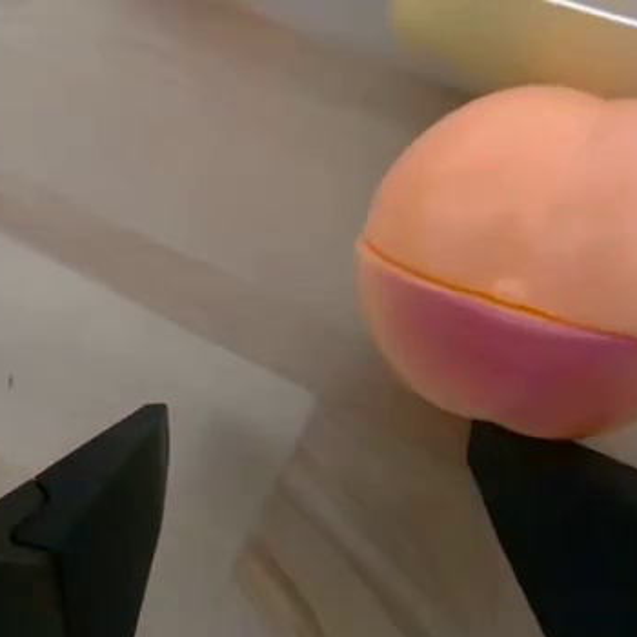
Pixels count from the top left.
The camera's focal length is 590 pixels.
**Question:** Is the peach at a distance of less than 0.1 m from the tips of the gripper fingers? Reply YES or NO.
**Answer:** YES.

